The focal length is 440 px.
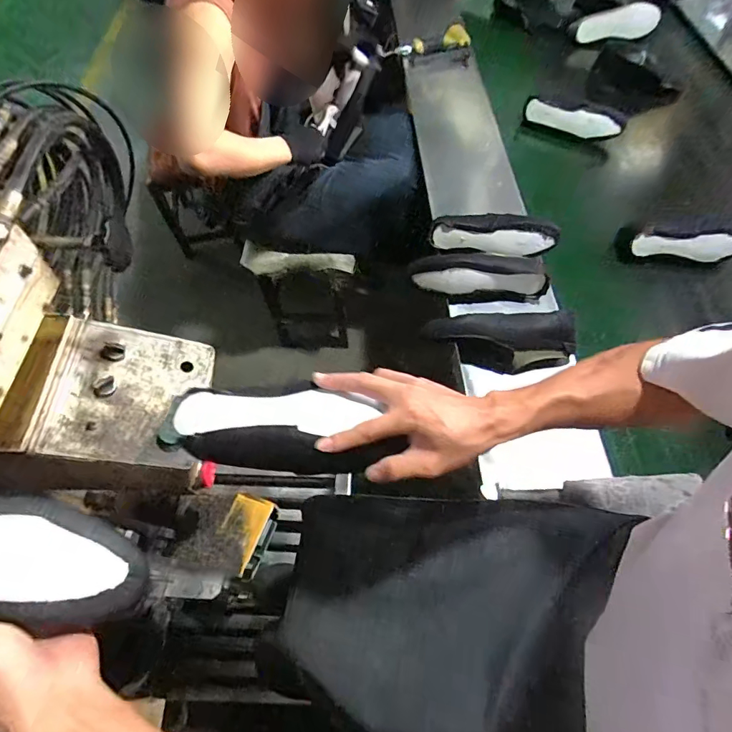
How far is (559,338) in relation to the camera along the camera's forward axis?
826mm

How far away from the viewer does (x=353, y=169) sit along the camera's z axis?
118.8cm

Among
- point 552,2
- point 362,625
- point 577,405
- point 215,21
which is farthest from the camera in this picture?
point 552,2

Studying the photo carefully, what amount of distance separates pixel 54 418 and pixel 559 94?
7.319ft

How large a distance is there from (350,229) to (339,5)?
0.544m

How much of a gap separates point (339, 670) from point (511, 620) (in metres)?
0.218

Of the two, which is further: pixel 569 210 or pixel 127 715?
pixel 569 210

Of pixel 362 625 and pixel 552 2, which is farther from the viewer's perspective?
pixel 552 2

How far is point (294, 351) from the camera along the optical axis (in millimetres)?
1703

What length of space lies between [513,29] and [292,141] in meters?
1.359

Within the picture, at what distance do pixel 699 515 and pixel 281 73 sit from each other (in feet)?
5.295

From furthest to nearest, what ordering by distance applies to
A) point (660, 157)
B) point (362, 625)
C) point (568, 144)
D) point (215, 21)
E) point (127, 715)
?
point (660, 157)
point (568, 144)
point (215, 21)
point (362, 625)
point (127, 715)

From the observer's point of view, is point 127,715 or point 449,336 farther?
point 449,336

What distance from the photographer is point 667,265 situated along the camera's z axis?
1.107m

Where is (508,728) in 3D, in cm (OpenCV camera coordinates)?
(15.1, 38.5, 47.0)

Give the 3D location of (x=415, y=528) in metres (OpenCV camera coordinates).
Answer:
(0.069, 0.227, 0.620)

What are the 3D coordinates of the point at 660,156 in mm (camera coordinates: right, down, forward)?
(1059, -754, 1598)

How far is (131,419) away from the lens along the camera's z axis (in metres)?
0.693

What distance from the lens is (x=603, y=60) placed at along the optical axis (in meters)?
1.590

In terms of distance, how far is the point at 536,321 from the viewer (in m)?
0.824

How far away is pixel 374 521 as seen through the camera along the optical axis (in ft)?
2.108

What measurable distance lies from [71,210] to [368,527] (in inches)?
27.72

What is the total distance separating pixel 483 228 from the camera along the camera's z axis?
3.110 ft
